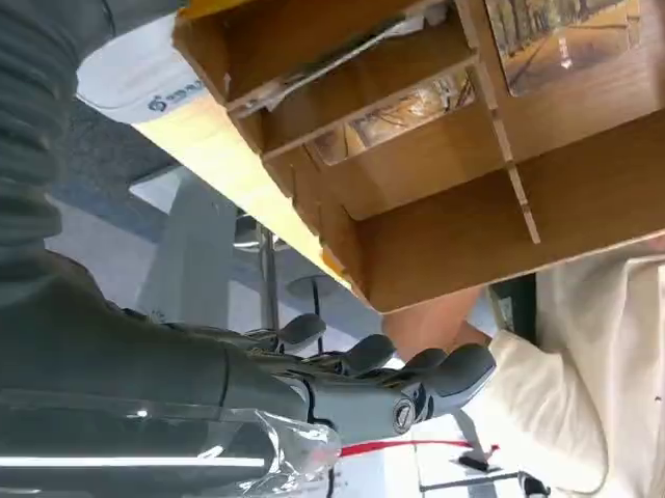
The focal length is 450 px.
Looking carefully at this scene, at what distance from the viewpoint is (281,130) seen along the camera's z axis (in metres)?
0.201

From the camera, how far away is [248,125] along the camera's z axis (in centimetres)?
19.6

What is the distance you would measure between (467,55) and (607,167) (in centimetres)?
10.9

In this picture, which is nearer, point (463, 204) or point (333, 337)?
point (463, 204)

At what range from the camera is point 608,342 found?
1.958 feet

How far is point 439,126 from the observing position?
23.6 centimetres

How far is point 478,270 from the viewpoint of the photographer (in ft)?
0.759

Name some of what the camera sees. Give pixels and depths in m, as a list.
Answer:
- box (563, 229): 0.219 m
- white sensor (127, 84): 0.236 m
- card (563, 35): 0.200 m

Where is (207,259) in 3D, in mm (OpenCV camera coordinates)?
(-367, 32, 1351)

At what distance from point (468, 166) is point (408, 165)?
33 millimetres

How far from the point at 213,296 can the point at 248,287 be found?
103.5 cm

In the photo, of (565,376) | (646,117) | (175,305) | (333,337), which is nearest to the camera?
(646,117)

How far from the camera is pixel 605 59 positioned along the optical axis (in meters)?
0.205

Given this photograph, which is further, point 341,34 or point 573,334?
point 573,334

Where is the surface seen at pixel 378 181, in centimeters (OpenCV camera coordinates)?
(2.7, -3.9, 26.0)

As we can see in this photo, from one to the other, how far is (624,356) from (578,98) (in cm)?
52.6

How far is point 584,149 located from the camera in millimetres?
231

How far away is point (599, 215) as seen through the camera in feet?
0.701
